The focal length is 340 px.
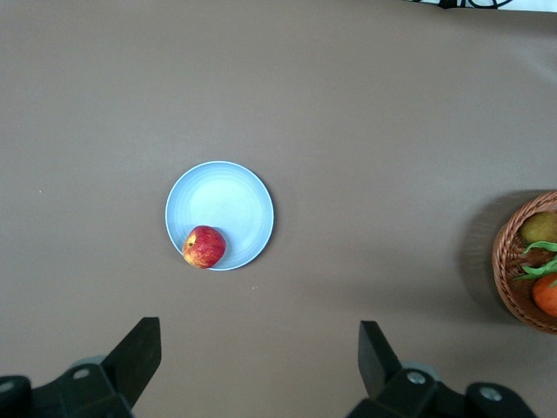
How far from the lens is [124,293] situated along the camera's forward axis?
0.653 meters

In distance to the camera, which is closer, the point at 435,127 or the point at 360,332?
the point at 360,332

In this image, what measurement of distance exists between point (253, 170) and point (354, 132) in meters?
0.198

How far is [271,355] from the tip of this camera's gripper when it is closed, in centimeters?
52.4

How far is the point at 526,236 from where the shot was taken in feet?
1.839

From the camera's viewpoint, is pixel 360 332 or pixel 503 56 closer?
pixel 360 332

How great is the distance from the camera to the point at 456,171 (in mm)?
612

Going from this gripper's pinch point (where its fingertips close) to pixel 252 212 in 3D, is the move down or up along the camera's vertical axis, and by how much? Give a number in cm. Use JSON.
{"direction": "up", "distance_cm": 6.3}

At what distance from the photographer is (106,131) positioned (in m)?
0.640

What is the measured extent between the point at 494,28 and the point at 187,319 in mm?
779

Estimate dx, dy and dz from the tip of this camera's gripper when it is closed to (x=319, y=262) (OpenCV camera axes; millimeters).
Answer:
(82, 31, 467)

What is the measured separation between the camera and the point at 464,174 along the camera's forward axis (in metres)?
0.611

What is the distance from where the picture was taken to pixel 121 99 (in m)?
0.636

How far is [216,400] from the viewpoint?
653mm

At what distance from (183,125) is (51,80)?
0.271 m

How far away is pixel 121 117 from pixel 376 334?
25.64 inches

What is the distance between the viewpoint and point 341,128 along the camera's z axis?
2.030 feet

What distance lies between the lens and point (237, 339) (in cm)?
64.6

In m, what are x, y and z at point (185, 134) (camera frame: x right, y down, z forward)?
(-0.179, -0.147, 0.633)

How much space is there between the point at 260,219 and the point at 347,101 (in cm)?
26.8

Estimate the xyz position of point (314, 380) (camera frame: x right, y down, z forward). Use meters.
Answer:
(0.064, 0.320, 0.641)

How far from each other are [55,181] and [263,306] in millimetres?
470

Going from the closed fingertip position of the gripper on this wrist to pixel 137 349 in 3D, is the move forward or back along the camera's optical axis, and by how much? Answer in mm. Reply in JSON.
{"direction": "back", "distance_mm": 38}

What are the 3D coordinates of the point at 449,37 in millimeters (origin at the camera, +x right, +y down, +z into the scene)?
(304, -317, 603)
